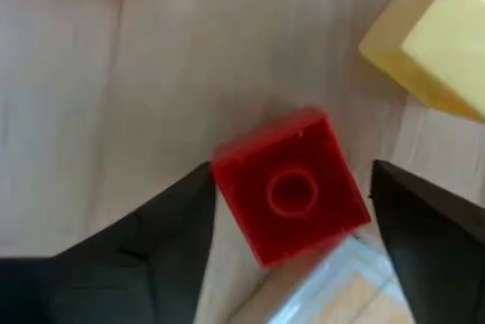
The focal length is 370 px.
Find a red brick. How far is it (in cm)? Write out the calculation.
Position in the image: (290, 199)
Edge pixels: (233, 214), (347, 164)
Size in pixels = √((347 - 233)² + (214 - 164)²) = 124 px
Physical size ≈ 3.2 cm
Depth = focal length × physical size / size in pixels = 370 × 3.2 / 124 = 9.5 cm
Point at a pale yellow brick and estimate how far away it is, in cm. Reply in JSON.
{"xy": [459, 50], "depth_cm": 8.1}
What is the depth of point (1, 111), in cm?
11.0
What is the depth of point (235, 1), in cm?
10.7
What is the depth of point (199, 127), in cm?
11.4
